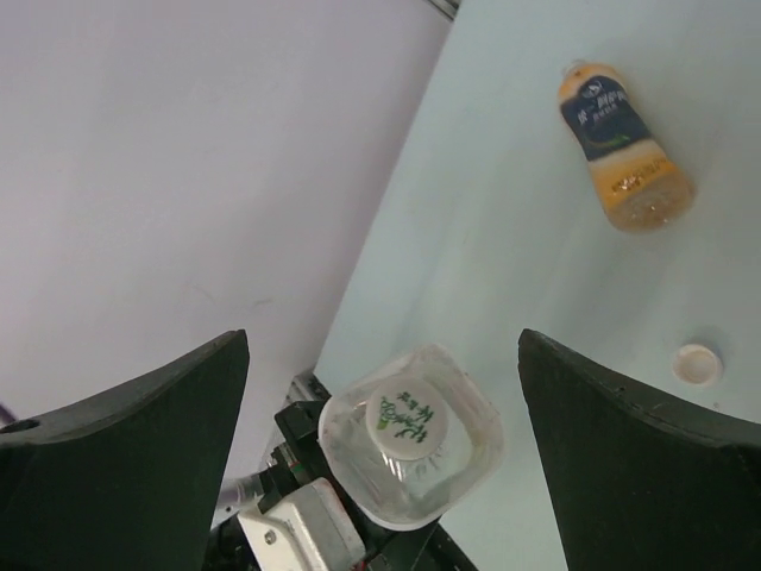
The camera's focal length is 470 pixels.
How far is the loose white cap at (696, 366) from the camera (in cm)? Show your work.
Physical size ≈ 3.0 cm
Edge pixels: (687, 382), (708, 349)
Size in pixels = √((708 − 687)² + (382 − 349)²) = 39 px
Distance from the camera = focal length × physical size / size in pixels = 470 × 3.0 / 39 = 36.2 cm
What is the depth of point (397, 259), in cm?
72.7
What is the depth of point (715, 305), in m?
0.356
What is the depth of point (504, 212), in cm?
56.6
